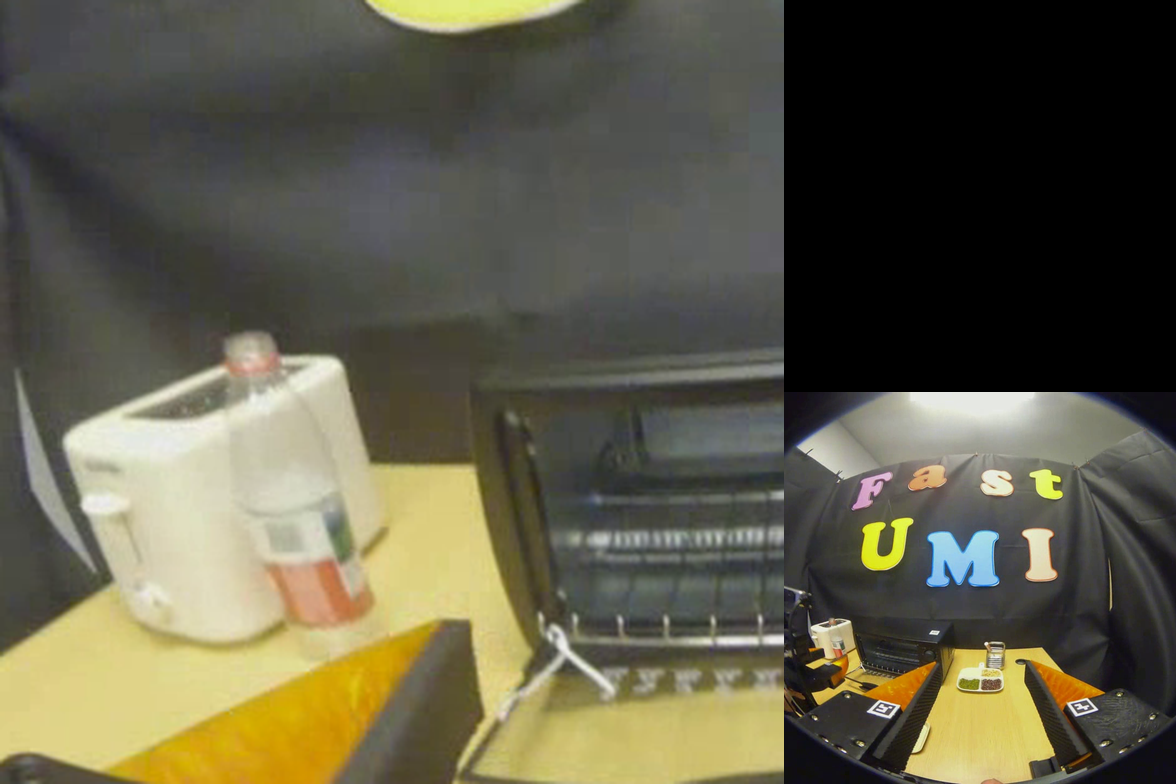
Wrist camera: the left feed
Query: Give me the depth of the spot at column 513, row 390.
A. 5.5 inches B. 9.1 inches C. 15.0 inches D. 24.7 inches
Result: C
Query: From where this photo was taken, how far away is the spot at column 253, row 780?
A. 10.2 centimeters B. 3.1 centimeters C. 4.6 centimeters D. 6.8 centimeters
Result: A
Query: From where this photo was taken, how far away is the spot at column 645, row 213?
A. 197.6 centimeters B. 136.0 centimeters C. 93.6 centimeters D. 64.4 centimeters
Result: D
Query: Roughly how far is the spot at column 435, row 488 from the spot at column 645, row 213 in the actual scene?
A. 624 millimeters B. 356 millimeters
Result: B
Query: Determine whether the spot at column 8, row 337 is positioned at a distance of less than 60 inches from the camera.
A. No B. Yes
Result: B
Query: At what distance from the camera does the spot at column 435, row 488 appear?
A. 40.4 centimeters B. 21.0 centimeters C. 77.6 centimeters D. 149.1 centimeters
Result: C
